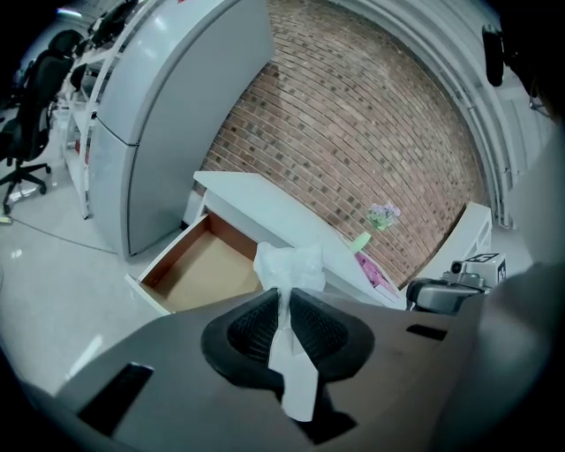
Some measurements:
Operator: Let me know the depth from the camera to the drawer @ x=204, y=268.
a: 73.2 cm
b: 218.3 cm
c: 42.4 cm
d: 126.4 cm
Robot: c: 42.4 cm
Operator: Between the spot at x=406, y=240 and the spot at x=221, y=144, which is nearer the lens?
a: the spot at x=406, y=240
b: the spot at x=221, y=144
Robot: b: the spot at x=221, y=144
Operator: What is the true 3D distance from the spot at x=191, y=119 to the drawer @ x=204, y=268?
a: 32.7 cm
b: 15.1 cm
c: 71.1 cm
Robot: c: 71.1 cm
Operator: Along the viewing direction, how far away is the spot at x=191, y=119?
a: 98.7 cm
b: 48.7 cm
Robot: b: 48.7 cm
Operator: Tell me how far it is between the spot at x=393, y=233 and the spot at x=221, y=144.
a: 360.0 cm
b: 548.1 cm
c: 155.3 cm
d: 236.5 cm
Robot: c: 155.3 cm
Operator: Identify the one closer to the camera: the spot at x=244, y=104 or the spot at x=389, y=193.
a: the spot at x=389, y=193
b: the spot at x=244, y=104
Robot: b: the spot at x=244, y=104
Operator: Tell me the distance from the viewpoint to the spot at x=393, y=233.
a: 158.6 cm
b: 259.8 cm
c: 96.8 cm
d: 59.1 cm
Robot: c: 96.8 cm
